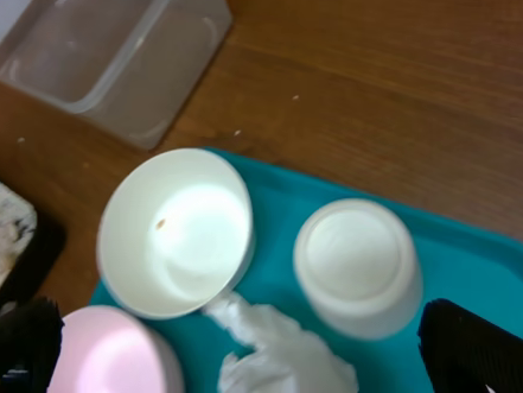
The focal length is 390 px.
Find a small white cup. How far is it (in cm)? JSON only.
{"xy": [355, 255], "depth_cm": 18.5}
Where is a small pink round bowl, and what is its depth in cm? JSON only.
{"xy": [118, 359], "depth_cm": 29.2}
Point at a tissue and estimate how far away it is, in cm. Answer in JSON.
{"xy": [292, 365], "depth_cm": 21.1}
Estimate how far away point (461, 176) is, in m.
0.264
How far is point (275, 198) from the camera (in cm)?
30.2
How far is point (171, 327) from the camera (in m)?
0.291
